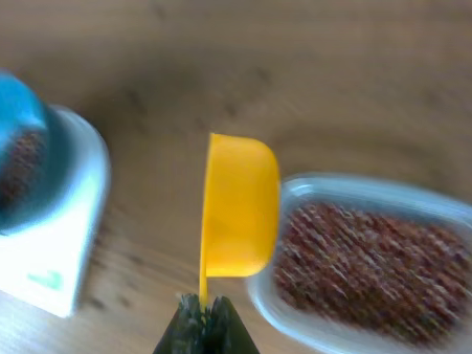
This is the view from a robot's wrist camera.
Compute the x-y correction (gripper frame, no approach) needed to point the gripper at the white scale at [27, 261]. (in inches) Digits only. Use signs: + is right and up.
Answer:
(-8.4, -6.6)
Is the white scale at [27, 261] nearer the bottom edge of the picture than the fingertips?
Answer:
no
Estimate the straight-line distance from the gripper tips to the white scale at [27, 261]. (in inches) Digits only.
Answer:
14.4
